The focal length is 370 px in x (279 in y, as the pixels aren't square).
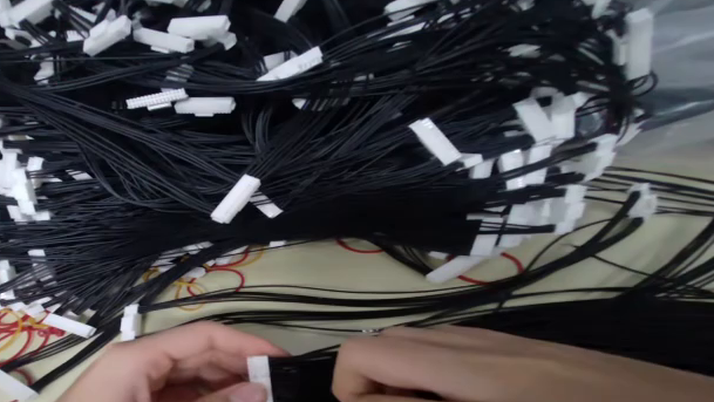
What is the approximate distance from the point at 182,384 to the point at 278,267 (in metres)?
0.118

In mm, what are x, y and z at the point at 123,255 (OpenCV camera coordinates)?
(-129, 36, 183)

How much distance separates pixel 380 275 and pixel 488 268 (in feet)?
0.185

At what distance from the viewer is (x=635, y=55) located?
22.0 centimetres

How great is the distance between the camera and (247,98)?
22.0 cm

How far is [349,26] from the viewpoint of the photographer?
225mm

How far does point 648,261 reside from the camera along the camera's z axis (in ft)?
0.854

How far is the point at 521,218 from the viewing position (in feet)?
0.815

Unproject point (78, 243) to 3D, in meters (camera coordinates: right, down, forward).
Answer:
(-0.147, 0.024, 0.167)

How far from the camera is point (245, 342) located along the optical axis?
135mm

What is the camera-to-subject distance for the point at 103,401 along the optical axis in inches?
3.35

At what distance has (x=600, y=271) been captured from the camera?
9.85 inches

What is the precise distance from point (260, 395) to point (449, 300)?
5.03 inches

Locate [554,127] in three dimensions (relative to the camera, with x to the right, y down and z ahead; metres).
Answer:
(0.088, -0.043, 0.253)

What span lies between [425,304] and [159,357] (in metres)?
0.148

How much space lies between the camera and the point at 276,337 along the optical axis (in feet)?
0.590
